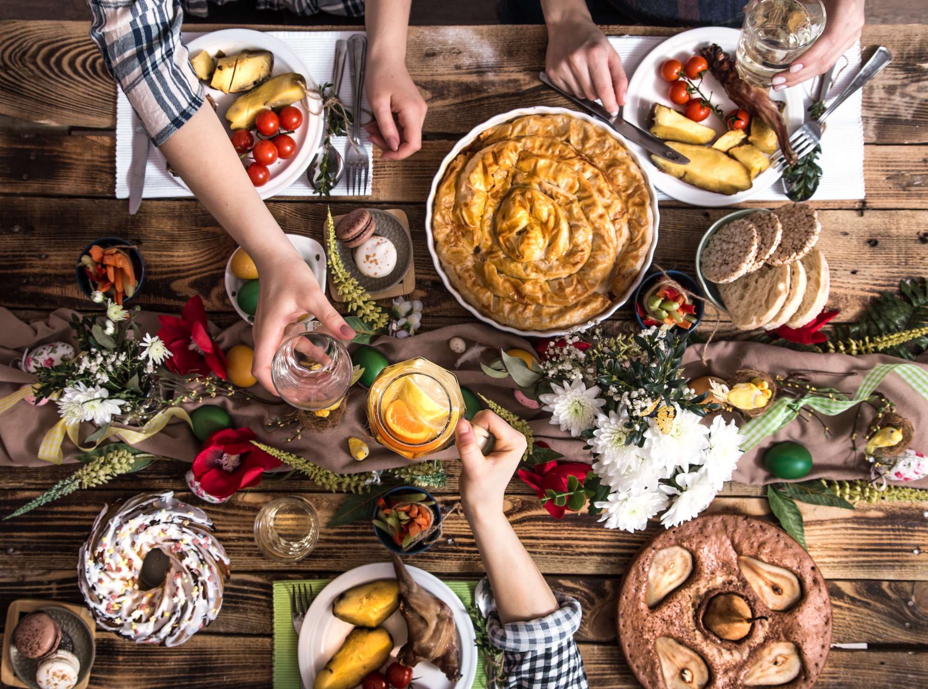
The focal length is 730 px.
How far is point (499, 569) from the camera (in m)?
0.811
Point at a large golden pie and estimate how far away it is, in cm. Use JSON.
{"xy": [543, 222], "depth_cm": 89.5}
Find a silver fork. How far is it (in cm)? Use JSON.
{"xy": [354, 132], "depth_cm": 94.9}
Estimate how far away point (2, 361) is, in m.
0.912
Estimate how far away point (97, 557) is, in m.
0.915
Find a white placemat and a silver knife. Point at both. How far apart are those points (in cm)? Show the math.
White placemat: at (320, 71), depth ≈ 95.4 cm
Silver knife: at (623, 127), depth ≈ 92.7 cm
Gap in the image plane ≈ 40.0 cm
Depth gap = 95.4 - 92.7 = 2.7 cm
Total distance = sqrt(gap in the image plane^2 + depth gap^2) = sqrt(40.0^2 + 2.7^2) = 40.1 cm
